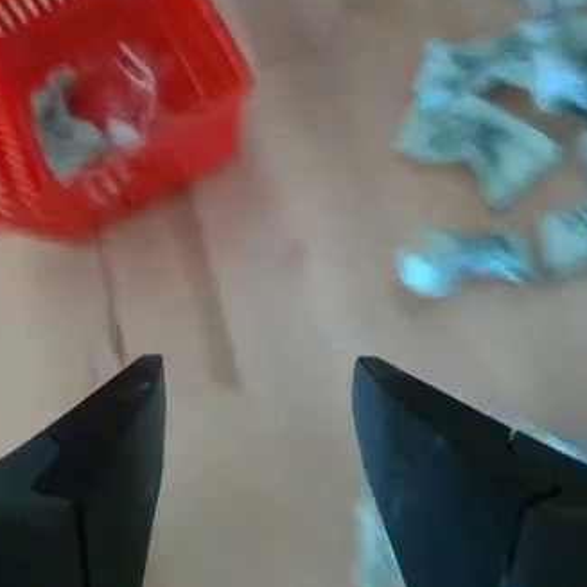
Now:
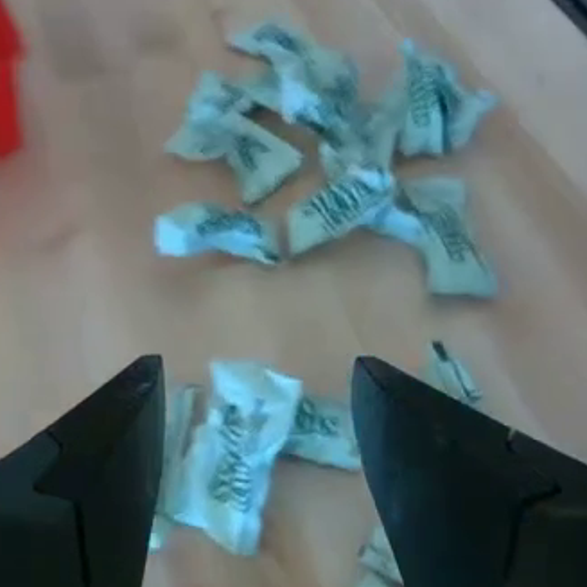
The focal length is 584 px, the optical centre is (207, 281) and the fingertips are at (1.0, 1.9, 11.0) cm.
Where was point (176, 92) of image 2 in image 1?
[401, 71]
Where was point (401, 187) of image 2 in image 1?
out of view
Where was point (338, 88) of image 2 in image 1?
out of view
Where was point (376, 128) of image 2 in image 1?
out of view
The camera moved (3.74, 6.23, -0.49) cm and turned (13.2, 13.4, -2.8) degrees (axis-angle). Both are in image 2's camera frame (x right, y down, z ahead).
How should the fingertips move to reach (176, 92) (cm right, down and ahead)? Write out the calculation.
Same point in image 1: (401, 71)
Lens distortion: small
Without the rotation = (401, 71) rotated by (-13.2, -13.4, 2.8) degrees = (257, 226)
Parallax in y = 226 - 92 = 134 px
Pixels from centre = 226 - 281 = -55 px
Depth = (focal length * move down - pixels from centre * move ahead) / parallax = (584 * 6.23 - (-55) * (-0.49)) / 134 = (3638.32 - 26.95) / 134 = 3611.37 / 134 = 27.0 cm
Right of the camera = (x - centre x) * depth / focal length = (176 - 207) * 27.0 / 584 = -1.4 cm
Down from the camera = (y - centre y) * depth / focal length = (92 - 281) * 27.0 / 584 = -8.7 cm
Offset = (right, down, depth) - fingertips = (-1.4, -8.7, 27.0) - (1.0, 1.9, 11.0) = (-2.4, -10.6, 16.0) cm
Would the fingertips close on that exact spot? no
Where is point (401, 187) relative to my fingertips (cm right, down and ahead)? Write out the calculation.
Same point in image 1: out of view, so can't triangulate
Depth by eye: about 23.8 cm
Right of the camera = (x - centre x) * depth / focal length = (401 - 207) * 23.8 / 584 = 7.9 cm
Down from the camera = (y - centre y) * depth / focal length = (187 - 281) * 23.8 / 584 = -3.8 cm
Offset = (right, down, depth) - fingertips = (7.9, -3.8, 23.8) - (1.0, 1.9, 11.0) = (6.9, -5.7, 12.8) cm
Would the fingertips close on that exact spot? no
